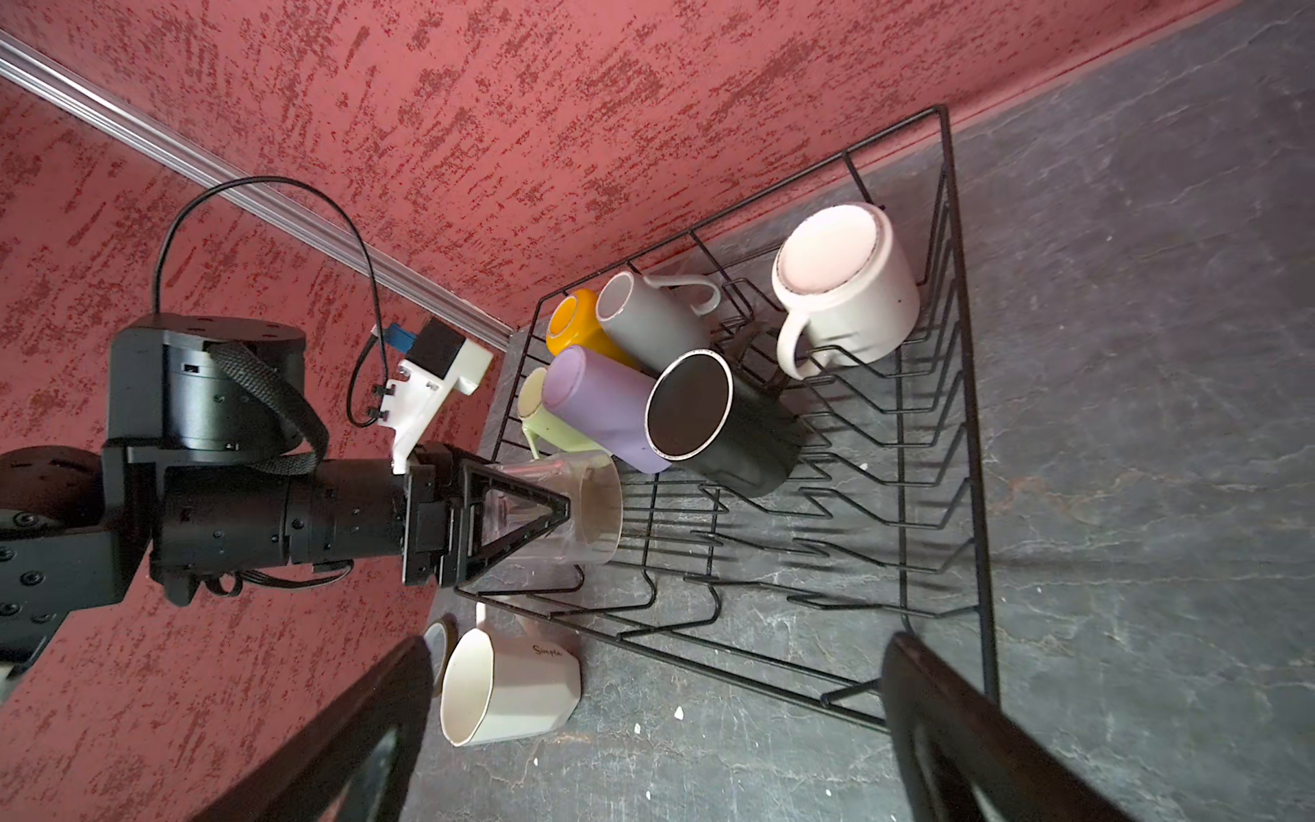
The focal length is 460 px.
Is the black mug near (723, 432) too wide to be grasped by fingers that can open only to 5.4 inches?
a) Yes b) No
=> b
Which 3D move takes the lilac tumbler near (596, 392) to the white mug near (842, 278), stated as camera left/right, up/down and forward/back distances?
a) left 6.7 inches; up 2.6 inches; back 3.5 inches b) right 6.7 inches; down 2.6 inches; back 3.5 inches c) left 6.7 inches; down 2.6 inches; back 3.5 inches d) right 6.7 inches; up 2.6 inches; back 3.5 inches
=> d
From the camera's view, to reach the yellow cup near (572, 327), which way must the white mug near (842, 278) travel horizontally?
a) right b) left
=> b
